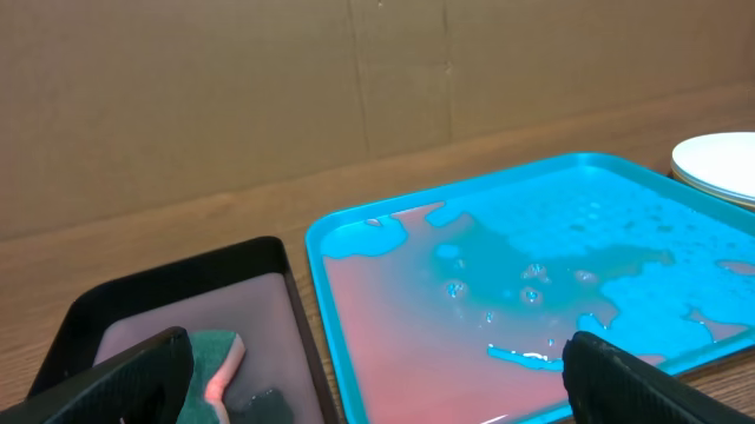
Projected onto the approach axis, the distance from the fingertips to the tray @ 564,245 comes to 25.1 cm.
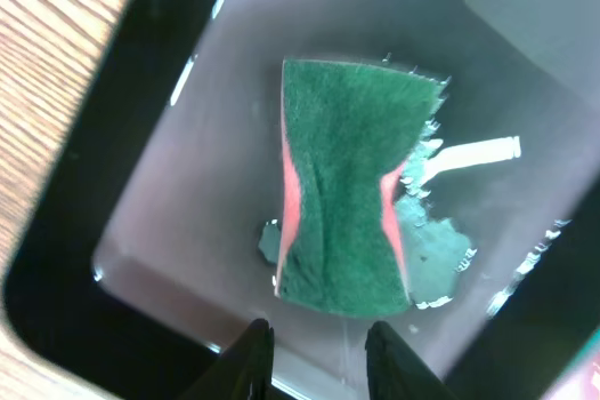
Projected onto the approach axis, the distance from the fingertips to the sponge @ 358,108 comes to 5.6 cm.
